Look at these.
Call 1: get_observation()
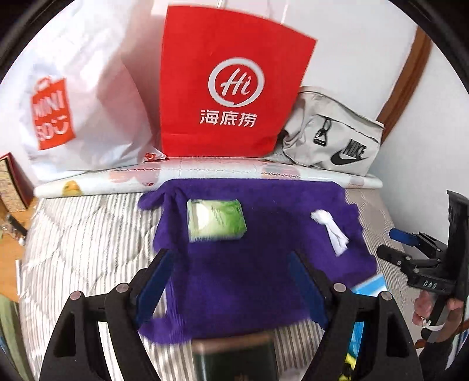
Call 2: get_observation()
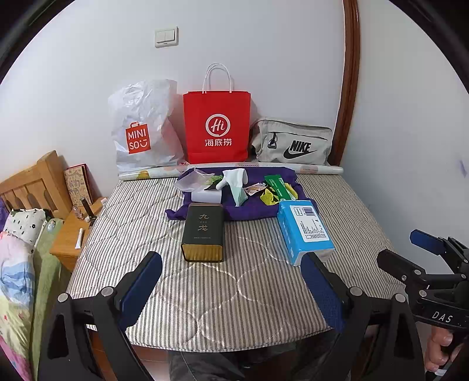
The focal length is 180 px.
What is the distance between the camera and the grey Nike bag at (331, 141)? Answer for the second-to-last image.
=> 0.330 m
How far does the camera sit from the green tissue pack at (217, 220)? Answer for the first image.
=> 0.232 m
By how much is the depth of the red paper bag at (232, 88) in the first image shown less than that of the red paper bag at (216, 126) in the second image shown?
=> 0.349 m
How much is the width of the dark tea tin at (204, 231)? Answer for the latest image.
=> 0.081 m
